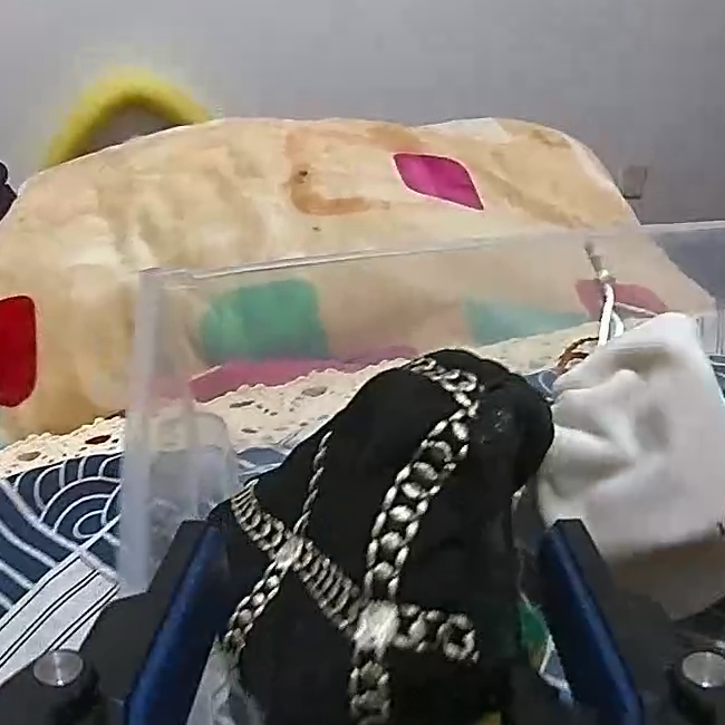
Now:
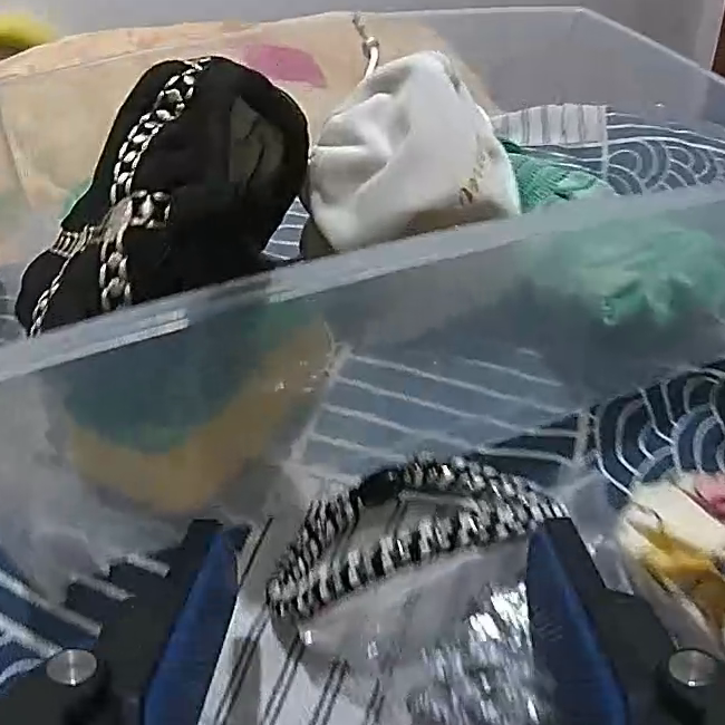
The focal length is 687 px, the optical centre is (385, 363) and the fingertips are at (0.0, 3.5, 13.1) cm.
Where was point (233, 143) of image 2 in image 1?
[515, 555]
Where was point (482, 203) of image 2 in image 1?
out of view
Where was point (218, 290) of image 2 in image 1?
out of view
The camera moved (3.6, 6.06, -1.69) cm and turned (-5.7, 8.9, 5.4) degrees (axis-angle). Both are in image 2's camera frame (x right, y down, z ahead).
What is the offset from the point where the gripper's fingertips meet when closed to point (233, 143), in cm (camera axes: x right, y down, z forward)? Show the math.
Match in image 1: (515, 555)
Lens distortion: small
Corrected for the turn = (515, 555) rotated by (5.7, -8.9, -5.4) degrees = (419, 473)
Shift in y = 473 - 143 = 330 px
Pixels from centre = 473 - 363 = 110 px
Depth = (focal length * move down - pixels from centre * move ahead) / shift = (687 * 6.06 - 110 * (-1.69)) / 330 = (4163.22 - (-185.9)) / 330 = 4349.12 / 330 = 13.2 cm
Right of the camera ~ -3.1 cm
Down from the camera ~ -4.5 cm
From the fingertips = (right, down, depth) - fingertips = (-3.1, -4.5, 13.2) - (0.0, 3.5, 13.1) = (-3.1, -8.0, 0.1) cm
Between the fingers? no
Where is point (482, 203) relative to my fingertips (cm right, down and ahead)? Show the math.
Match in image 1: out of view, so can't triangulate
Depth by eye ~ 17.4 cm
Right of the camera ~ 2.5 cm
Down from the camera ~ -4.2 cm
From the fingertips = (right, down, depth) - fingertips = (2.5, -4.2, 17.4) - (0.0, 3.5, 13.1) = (2.5, -7.7, 4.3) cm
Between the fingers? no
